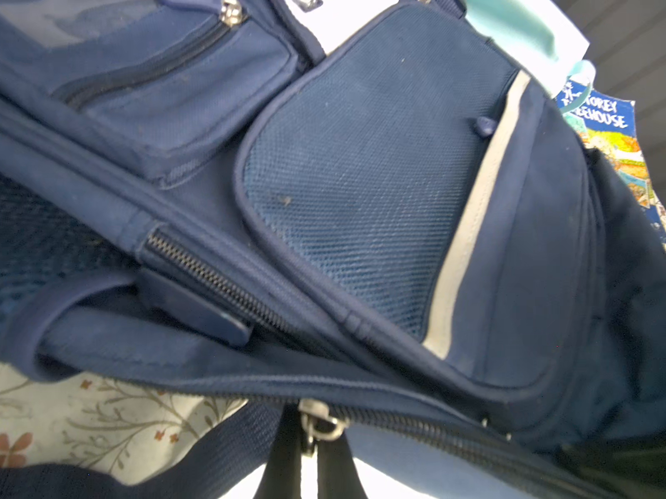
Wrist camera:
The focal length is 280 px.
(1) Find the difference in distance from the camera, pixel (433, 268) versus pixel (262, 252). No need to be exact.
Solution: 2 centimetres
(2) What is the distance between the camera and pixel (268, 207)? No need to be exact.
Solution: 9 centimetres
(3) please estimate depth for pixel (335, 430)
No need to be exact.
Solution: 7 centimetres
